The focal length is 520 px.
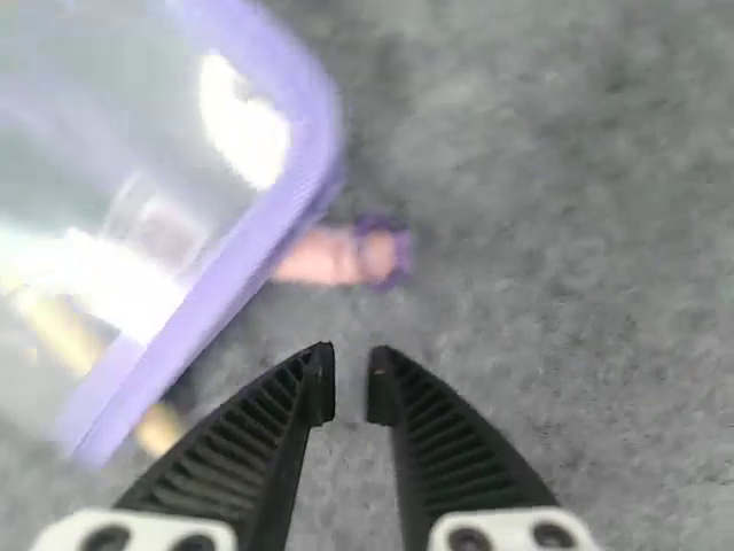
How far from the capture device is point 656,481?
0.193 metres

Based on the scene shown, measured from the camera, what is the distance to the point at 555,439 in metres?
0.186

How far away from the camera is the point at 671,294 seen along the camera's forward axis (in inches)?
7.01

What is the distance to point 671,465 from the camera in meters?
0.192

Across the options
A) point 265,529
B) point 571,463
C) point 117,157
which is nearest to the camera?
point 265,529

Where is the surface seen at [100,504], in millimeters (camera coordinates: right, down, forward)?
(-96, 79, 179)

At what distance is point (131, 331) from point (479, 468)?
0.127 m

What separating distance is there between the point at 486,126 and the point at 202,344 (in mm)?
112

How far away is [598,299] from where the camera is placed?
17.6cm

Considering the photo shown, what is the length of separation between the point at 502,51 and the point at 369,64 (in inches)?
1.60

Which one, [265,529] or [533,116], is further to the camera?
[533,116]

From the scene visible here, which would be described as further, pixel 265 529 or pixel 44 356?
pixel 44 356

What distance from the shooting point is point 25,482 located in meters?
0.175

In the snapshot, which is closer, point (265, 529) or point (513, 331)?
point (265, 529)

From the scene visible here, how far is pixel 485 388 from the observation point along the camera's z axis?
0.180m

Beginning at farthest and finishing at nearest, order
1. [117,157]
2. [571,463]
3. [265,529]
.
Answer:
[571,463], [117,157], [265,529]

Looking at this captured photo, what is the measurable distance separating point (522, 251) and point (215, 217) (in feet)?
0.326

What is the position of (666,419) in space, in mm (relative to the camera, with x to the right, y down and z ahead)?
(105, 52, 188)

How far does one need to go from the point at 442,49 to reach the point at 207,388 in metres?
0.131

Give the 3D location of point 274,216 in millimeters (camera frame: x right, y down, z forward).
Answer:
(-31, -18, 157)

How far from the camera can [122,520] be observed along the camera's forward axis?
7.3cm

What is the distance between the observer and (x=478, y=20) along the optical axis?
0.509 feet

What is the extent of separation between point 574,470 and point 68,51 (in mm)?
214
